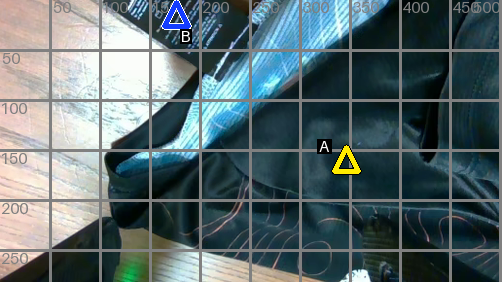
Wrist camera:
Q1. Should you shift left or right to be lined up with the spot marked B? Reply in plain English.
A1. That's left.

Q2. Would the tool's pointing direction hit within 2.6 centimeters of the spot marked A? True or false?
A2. false

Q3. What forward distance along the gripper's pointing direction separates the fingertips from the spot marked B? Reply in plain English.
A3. Approximately 6.8 centimeters.

